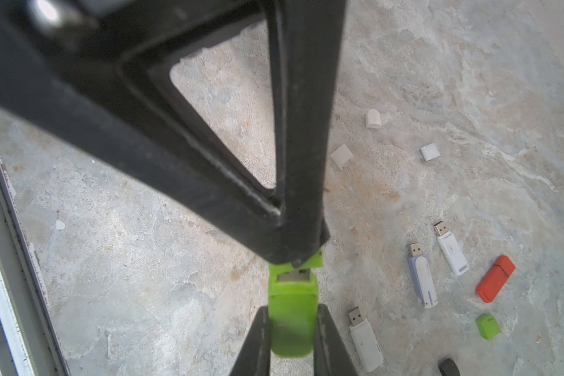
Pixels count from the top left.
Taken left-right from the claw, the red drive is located 0.24 m right.
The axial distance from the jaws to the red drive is 0.13 m.
